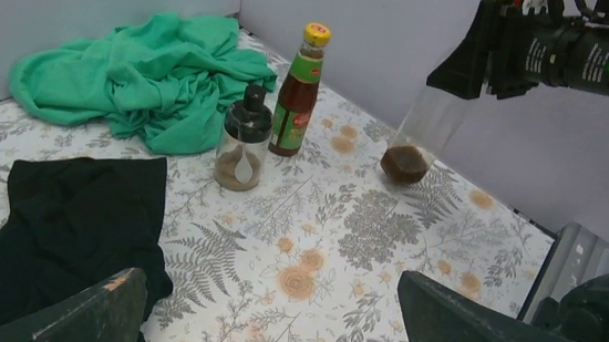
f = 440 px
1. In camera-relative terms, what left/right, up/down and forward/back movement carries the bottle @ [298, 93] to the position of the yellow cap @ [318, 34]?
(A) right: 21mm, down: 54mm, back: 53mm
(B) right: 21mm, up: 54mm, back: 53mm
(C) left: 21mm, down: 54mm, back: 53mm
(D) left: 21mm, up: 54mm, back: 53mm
(B) right: 21mm, up: 54mm, back: 53mm
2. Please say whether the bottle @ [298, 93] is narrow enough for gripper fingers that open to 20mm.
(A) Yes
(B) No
(B) No
